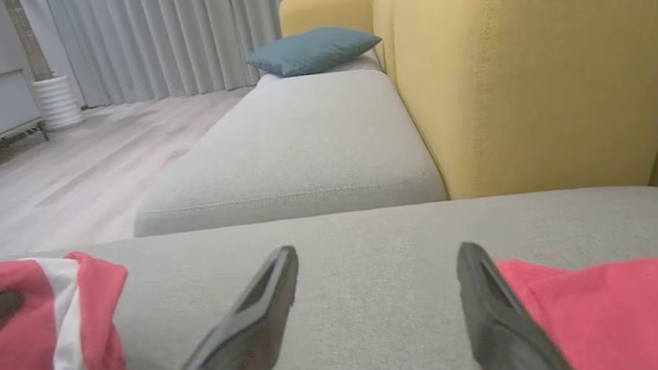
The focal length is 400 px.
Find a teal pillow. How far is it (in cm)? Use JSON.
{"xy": [312, 51], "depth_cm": 164.1}
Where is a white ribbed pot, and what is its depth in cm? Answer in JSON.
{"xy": [61, 111], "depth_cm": 290.9}
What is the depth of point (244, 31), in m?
3.45
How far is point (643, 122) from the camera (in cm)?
56.5
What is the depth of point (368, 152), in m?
0.73
